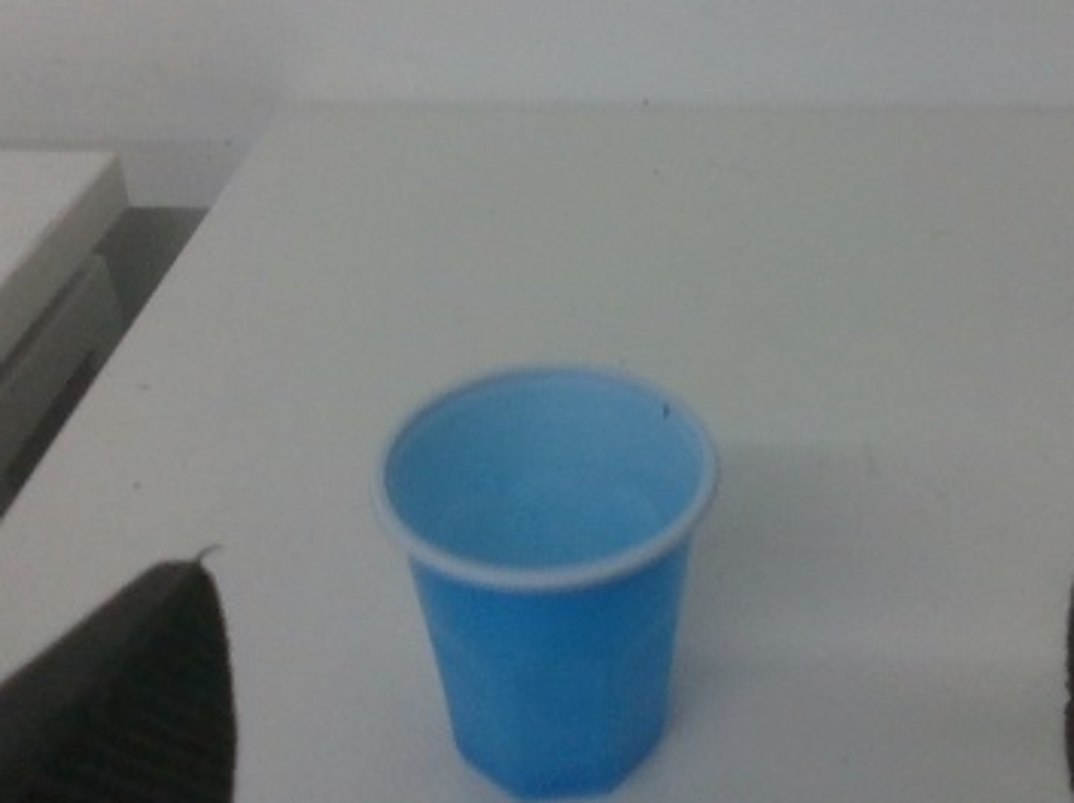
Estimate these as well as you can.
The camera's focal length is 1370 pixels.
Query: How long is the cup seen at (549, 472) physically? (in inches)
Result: 4 in.
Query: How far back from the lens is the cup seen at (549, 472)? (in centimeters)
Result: 31 cm.
